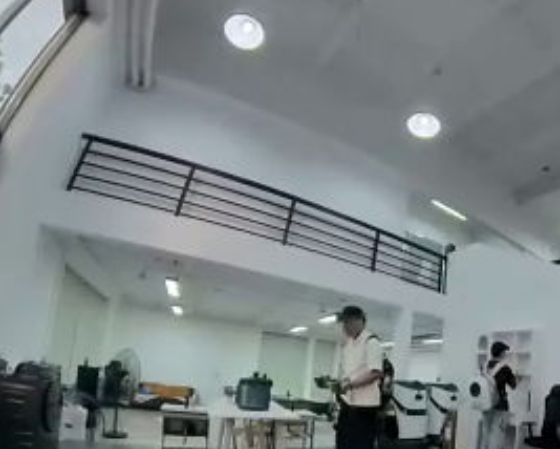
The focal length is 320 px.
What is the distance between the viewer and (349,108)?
18.031ft

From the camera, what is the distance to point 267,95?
5.410 m

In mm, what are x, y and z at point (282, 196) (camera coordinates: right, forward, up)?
(26, 4812, 388)

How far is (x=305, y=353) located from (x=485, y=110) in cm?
510.8

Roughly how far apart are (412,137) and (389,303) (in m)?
3.033

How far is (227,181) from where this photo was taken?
4.722m

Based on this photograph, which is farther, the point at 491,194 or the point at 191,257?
the point at 491,194

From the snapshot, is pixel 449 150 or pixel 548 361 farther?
pixel 449 150

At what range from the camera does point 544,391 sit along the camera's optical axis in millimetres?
2509

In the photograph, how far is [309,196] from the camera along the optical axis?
4980mm

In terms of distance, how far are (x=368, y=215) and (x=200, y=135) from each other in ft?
8.753

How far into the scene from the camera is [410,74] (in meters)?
4.661

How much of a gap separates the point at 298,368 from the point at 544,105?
596.6 cm

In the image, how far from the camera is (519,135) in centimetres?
461.4

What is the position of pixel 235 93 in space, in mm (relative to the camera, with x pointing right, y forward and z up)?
(-739, 5345, 1964)

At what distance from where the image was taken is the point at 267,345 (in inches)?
215.98

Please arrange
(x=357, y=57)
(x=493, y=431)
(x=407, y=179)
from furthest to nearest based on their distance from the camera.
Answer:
(x=407, y=179), (x=357, y=57), (x=493, y=431)

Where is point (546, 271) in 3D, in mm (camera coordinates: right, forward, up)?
(3401, 3203, -394)

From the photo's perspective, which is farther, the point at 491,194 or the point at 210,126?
the point at 491,194

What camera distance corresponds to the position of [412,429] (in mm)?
3410

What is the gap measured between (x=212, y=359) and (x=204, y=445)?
1768mm

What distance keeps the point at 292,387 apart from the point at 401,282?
8.534 ft

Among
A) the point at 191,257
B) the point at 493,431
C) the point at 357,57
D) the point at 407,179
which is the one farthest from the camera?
the point at 407,179
